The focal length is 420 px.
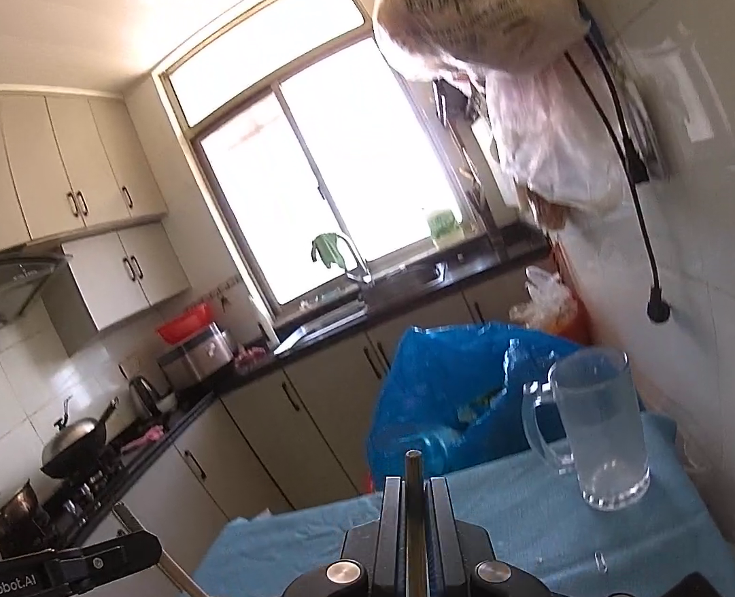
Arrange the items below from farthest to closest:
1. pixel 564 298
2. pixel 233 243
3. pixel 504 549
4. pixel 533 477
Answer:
pixel 233 243 → pixel 564 298 → pixel 533 477 → pixel 504 549

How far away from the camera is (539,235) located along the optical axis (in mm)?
1418

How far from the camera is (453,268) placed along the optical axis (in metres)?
1.642

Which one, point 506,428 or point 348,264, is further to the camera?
point 348,264

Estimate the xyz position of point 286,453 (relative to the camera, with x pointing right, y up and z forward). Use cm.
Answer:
(-35.9, -65.2, 169.0)

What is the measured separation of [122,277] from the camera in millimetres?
1740

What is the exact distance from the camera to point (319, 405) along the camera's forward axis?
62.80 inches

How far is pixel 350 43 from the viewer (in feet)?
6.061

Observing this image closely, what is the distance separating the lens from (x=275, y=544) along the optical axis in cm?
53.1

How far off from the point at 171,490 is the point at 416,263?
140.1 cm

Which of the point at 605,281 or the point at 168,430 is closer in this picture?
the point at 605,281

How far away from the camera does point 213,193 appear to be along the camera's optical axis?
2164 millimetres

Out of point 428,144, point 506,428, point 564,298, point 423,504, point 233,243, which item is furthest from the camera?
point 233,243

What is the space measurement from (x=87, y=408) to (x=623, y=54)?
2.110m

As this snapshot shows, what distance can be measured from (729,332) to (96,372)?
2.210 metres

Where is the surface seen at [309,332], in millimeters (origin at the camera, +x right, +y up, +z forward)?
(-245, -142, 1761)

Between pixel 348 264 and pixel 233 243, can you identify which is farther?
pixel 233 243

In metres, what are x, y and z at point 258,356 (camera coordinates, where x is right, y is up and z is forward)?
(-0.508, -0.255, 1.878)

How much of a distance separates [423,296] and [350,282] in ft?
2.545

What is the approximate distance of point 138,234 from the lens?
1.945 m

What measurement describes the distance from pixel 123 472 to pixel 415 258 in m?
1.523

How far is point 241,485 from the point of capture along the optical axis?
5.103 feet

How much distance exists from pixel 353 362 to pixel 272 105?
4.728 feet
